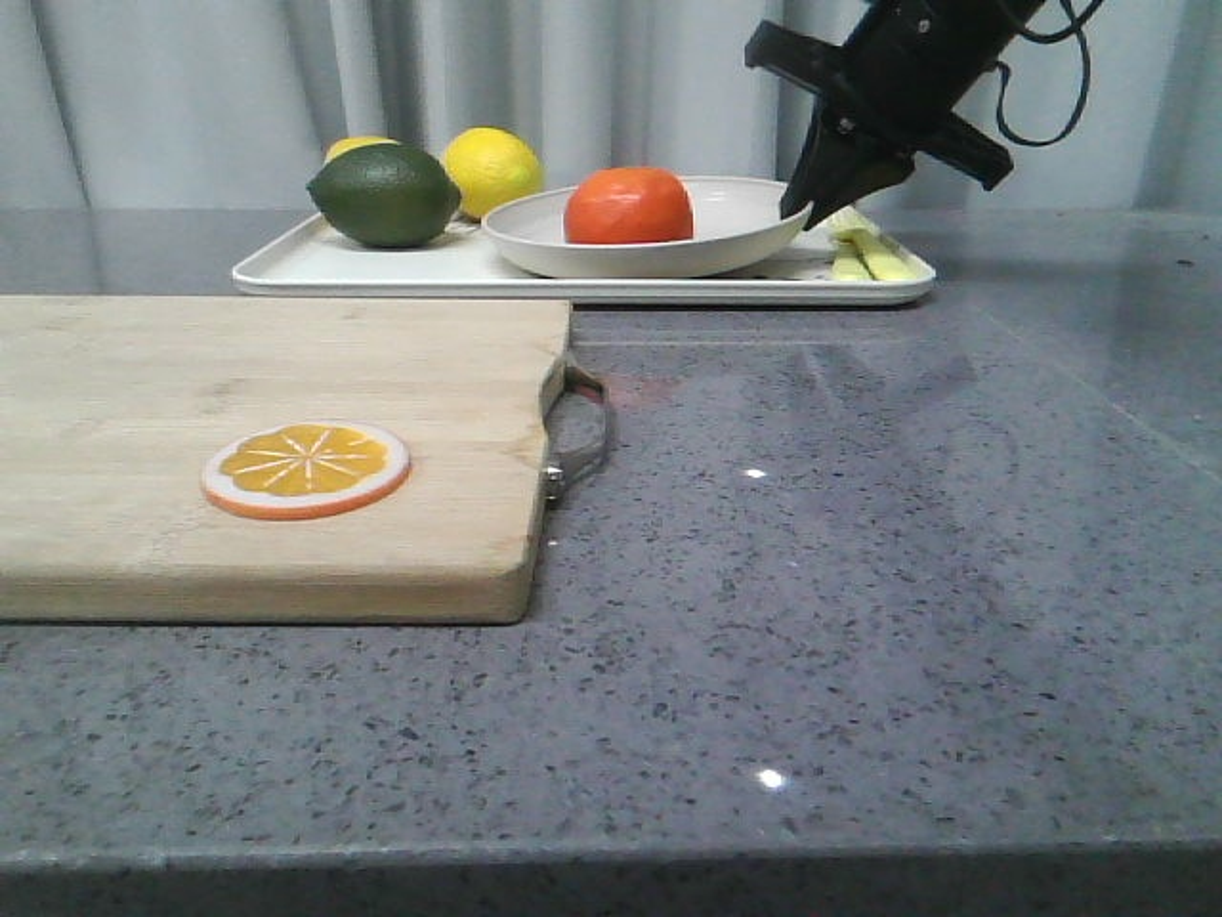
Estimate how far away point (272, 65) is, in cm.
70.7
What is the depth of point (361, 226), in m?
0.579
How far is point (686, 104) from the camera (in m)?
0.745
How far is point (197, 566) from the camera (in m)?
0.228
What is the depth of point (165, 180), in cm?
75.5
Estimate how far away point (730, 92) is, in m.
0.723
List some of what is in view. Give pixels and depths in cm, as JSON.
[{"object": "wooden cutting board", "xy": [251, 501], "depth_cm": 24.8}, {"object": "green lime", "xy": [367, 197], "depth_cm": 57.2}]
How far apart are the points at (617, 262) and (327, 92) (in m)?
0.441
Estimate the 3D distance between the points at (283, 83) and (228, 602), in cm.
60.1
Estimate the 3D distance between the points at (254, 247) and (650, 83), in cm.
35.1
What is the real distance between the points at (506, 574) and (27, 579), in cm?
11.6
